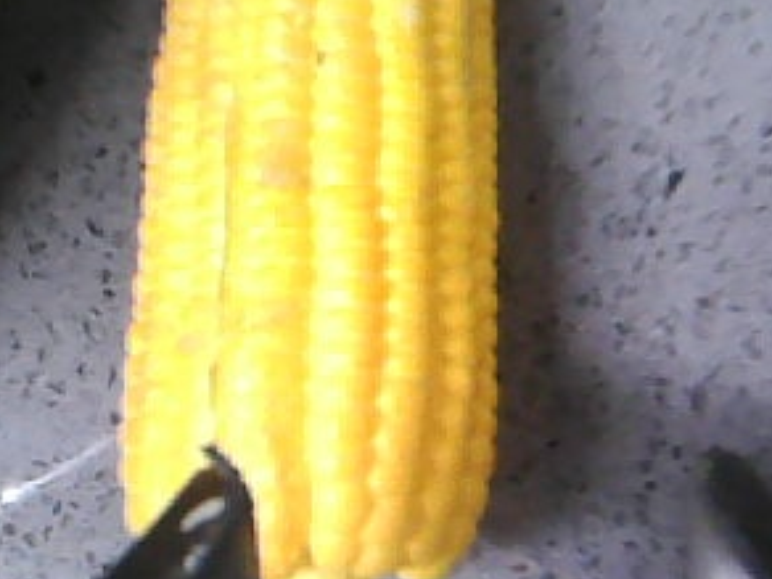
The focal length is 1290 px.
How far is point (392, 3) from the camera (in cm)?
17.5
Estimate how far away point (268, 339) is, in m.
0.162
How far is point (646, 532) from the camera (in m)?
0.193
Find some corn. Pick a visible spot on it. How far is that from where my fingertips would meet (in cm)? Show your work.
Where the fingertips would meet: at (472, 551), depth ≈ 11.7 cm
Corn: at (310, 339), depth ≈ 16.3 cm
Ahead = object depth - fingertip depth = 16.3 - 11.7 = 4.6 cm
Right of the fingertips ≈ -2.0 cm
Down from the fingertips ≈ -1.4 cm
Total distance = √(ahead² + right² + down²) = √(4.6² + (-2.0)² + (-1.4)²) = 5.2 cm
